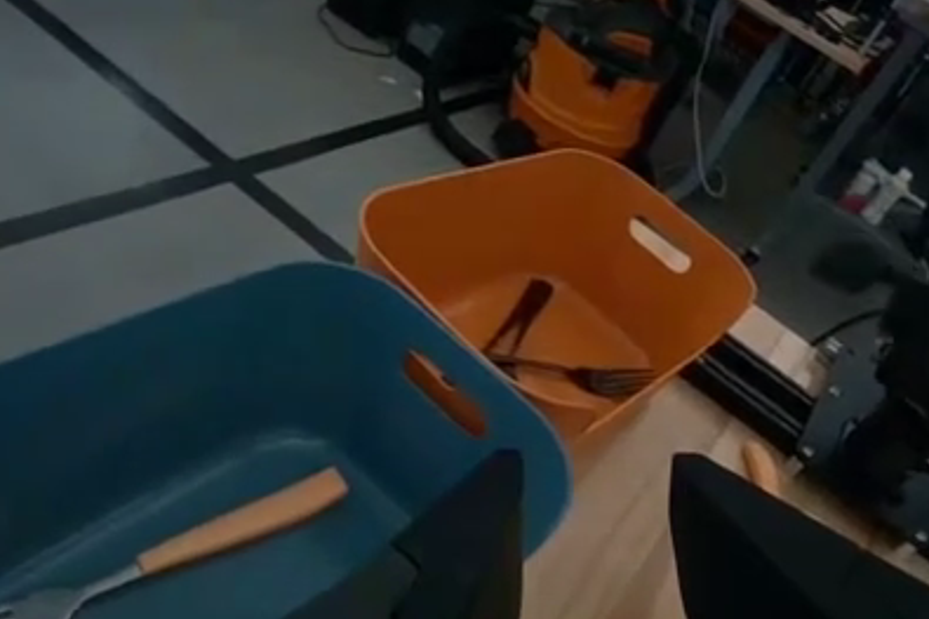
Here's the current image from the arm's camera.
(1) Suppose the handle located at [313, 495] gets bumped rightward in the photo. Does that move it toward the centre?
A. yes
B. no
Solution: A.
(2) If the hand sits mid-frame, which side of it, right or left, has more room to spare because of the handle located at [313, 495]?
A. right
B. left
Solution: A.
